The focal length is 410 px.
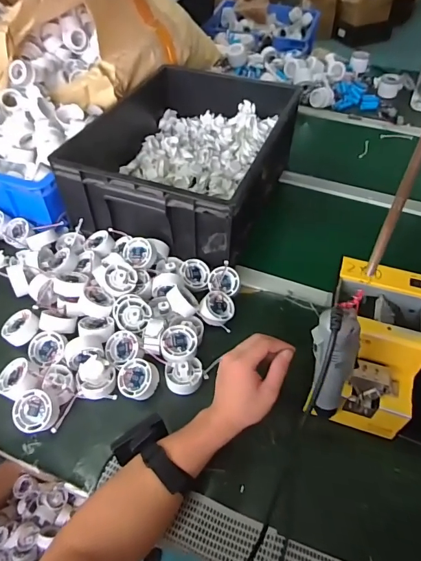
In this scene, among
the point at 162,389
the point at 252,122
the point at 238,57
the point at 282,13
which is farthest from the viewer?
the point at 282,13

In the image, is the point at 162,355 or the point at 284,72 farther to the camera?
the point at 284,72

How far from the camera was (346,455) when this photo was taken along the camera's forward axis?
0.55 metres

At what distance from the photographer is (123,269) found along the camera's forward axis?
2.247 feet

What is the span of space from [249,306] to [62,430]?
1.107 feet

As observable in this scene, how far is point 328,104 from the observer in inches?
46.44

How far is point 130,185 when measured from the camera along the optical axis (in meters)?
0.67

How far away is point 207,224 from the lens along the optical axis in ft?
2.30

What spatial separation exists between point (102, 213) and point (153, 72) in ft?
1.47

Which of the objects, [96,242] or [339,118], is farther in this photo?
[339,118]

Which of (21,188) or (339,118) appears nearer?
(21,188)

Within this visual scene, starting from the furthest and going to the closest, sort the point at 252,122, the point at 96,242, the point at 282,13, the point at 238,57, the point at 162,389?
the point at 282,13
the point at 238,57
the point at 252,122
the point at 96,242
the point at 162,389

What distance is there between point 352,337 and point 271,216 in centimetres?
57.3

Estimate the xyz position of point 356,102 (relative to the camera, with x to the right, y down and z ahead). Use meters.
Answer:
(0.432, -0.526, 1.213)

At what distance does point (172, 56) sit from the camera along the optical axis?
3.375ft

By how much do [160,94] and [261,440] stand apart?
0.82 meters

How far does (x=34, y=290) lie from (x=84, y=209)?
0.579 feet

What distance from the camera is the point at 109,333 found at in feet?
2.06

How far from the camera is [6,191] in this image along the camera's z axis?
0.77 meters

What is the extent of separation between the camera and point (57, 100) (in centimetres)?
87.3

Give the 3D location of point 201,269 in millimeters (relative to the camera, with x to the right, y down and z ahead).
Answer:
(-17, -19, 721)

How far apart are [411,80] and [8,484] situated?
1.63m

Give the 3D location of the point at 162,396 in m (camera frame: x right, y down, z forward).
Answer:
(-0.070, 0.168, 0.595)
